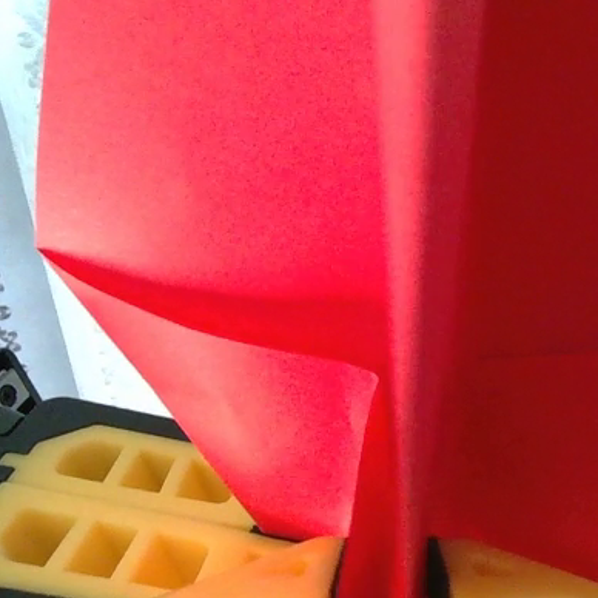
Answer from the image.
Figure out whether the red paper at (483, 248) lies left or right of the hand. right
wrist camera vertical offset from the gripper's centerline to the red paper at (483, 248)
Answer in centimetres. up 5.0 centimeters
